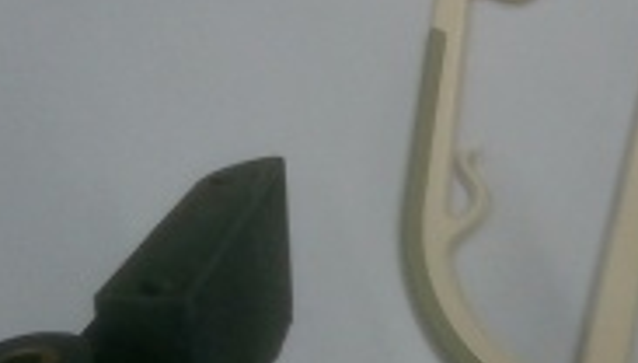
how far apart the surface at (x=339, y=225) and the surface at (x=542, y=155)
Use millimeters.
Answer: 67 millimeters
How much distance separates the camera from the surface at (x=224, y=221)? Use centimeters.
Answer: 8.7 centimeters
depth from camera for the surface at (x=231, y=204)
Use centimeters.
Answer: 9.3 centimeters
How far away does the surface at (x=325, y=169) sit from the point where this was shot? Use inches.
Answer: 9.2 inches
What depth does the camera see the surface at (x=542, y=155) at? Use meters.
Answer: 0.232 meters
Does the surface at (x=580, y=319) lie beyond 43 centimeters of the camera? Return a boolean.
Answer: false
